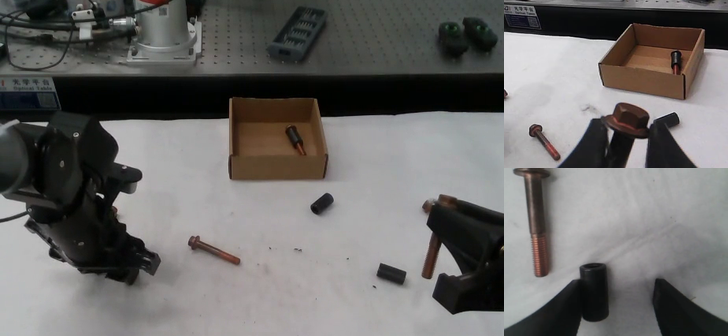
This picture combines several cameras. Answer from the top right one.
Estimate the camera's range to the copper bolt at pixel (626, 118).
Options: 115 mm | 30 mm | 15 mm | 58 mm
115 mm
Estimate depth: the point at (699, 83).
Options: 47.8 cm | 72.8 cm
47.8 cm
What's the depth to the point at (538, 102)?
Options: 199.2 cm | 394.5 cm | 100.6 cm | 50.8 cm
50.8 cm
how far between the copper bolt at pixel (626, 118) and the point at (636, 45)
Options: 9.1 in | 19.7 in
19.7 in
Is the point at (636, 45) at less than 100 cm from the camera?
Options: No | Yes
Yes
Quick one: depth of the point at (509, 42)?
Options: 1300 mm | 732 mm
732 mm
